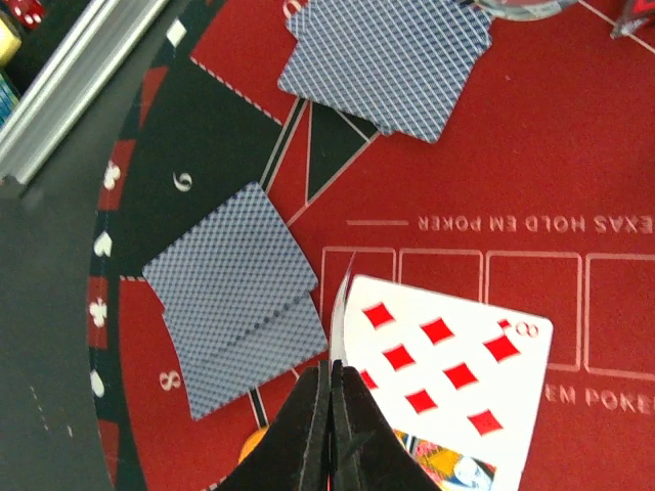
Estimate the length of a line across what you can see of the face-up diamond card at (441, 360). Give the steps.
Real size ~ 6.2 cm
Endpoints: (423, 438), (456, 297)
Size in the image = sqrt((456 - 423)**2 + (438 - 297)**2) = 145 px
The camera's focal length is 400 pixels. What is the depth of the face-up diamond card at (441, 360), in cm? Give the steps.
Distance from the camera = focal length * real size / size in the image = 400 * 6.2 / 145 = 17.1 cm
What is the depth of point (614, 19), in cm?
16.0
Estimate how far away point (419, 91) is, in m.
0.182
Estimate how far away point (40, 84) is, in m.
0.229
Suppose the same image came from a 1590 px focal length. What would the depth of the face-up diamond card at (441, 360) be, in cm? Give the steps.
Distance from the camera = focal length * real size / size in the image = 1590 * 6.2 / 145 = 68.0 cm
